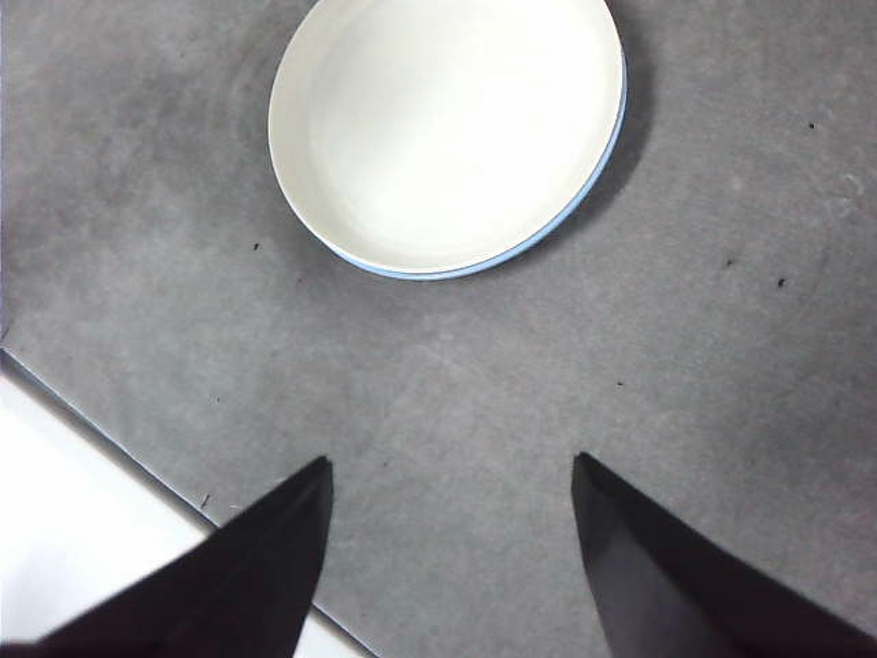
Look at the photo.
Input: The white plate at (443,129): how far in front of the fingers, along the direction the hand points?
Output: 11.0 inches
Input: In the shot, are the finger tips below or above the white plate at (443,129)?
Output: below
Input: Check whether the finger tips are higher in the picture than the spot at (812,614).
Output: yes
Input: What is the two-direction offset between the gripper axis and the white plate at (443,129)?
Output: left: 0.2 inches / up: 1.9 inches
